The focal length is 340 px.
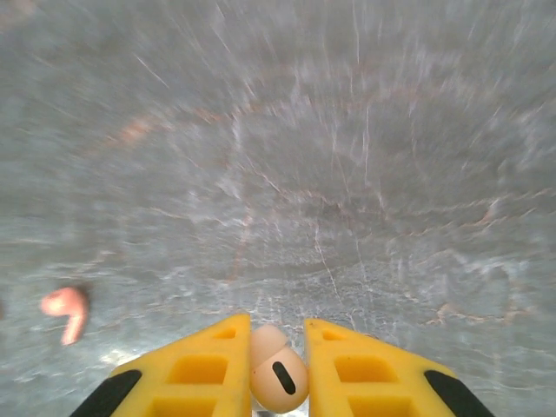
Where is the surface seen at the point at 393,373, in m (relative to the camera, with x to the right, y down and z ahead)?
(0.022, 0.032, 0.065)

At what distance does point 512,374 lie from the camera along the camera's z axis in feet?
0.531

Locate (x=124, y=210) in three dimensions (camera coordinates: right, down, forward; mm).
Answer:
(-90, 3, 194)

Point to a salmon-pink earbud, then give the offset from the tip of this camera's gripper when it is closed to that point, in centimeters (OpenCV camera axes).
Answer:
(278, 378), offset (-0.1, 0.7, -1.1)

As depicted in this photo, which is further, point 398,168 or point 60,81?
point 60,81

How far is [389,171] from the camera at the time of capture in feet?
0.571

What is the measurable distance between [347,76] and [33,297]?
0.725ft

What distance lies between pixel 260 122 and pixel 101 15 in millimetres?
120

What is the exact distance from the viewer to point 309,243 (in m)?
0.178

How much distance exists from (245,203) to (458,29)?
0.142 m

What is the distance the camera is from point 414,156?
0.173 m

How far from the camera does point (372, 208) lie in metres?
0.175

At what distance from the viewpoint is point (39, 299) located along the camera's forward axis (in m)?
0.200

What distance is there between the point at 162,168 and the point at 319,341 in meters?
0.149

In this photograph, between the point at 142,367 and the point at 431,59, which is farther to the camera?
the point at 431,59

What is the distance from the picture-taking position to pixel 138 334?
19.0 centimetres

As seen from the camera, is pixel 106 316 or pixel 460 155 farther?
pixel 106 316

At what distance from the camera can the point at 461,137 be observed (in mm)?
170
